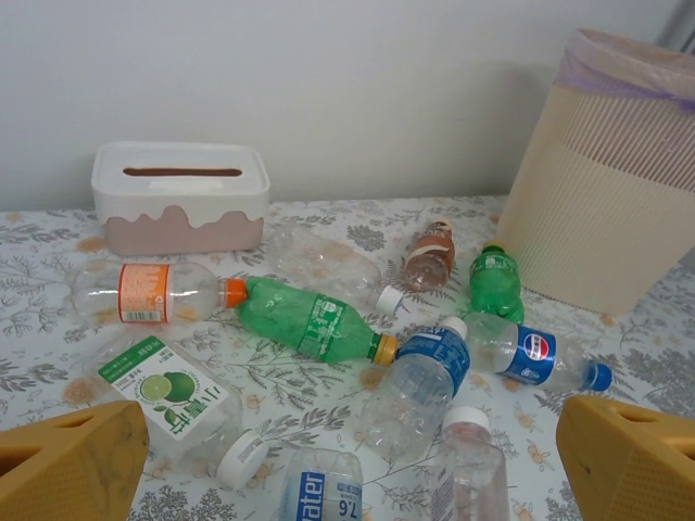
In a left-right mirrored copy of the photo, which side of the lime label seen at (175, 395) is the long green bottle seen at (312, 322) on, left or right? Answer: Left.
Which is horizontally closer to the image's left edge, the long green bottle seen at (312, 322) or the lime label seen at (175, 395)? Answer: The lime label.
